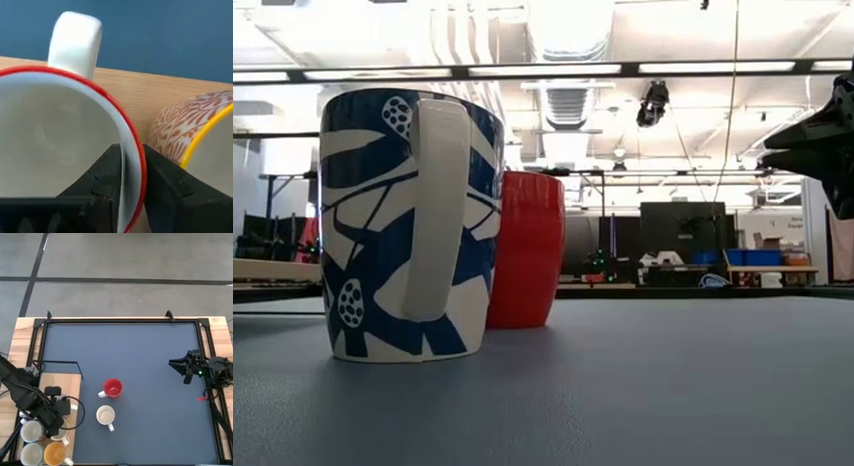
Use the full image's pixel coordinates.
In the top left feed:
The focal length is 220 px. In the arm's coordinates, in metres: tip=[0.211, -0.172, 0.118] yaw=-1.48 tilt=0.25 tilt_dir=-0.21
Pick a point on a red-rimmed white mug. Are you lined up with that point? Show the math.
Red-rimmed white mug: at (32, 137)
Where the gripper would land: (130, 153)
Error right in the picture ~ -0.060 m
Error up in the picture ~ 0.000 m
Picture right, in the arm's axes = (cos(yaw), sin(yaw)) = (cos(-1.48), sin(-1.48)) = (0.091, -0.996)
Picture up, in the arm's axes = (-sin(yaw), cos(yaw)) = (0.996, 0.091)
Move = error right * picture right + error up * picture up = -0.060 * (0.091, -0.996) + 0.000 * (0.996, 0.091) = (-0.005, 0.060) m
New position = tip + move = (0.211, -0.172) + (-0.005, 0.060) = (0.206, -0.112) m
Distance to move = sqrt((-0.005)**2 + 0.060**2) = 0.060 m
Lined up (within 0.02 m)? 0.060 >= 0.02, so no
